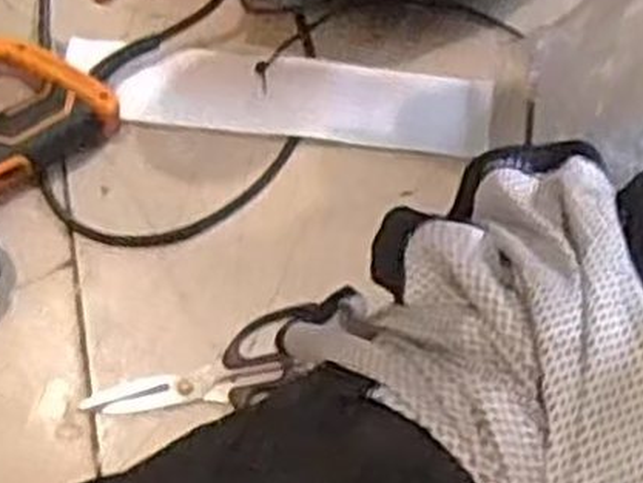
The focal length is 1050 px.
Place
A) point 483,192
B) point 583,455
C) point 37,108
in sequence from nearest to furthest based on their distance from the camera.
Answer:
point 583,455 → point 483,192 → point 37,108

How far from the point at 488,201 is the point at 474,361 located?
0.116 m

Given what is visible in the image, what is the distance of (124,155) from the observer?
0.732m

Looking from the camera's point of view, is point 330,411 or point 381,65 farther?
point 381,65

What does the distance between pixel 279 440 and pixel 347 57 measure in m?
0.427

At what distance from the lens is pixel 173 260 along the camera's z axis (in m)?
0.726

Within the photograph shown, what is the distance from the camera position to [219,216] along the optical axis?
2.414 ft

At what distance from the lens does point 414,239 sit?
448mm

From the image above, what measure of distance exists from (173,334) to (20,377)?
107mm

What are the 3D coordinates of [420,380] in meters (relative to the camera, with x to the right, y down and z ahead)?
(0.038, 0.053, 0.404)

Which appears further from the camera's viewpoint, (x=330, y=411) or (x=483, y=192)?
(x=483, y=192)

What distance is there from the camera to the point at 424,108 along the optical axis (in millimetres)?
769

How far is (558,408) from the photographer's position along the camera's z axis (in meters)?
0.385

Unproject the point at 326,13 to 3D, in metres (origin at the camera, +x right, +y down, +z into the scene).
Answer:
(0.002, -0.160, 0.763)

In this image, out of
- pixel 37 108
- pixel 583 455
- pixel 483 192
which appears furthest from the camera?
pixel 37 108

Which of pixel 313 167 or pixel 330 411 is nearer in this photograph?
pixel 330 411

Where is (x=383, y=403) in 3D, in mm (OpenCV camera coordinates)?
(24, 62, 404)

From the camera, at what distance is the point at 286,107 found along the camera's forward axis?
2.461ft

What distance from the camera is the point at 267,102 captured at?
75.0 cm

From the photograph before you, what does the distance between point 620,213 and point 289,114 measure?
0.340 meters

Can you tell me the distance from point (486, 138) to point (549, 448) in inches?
16.49

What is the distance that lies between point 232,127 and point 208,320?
137 mm

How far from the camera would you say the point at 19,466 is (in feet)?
2.186
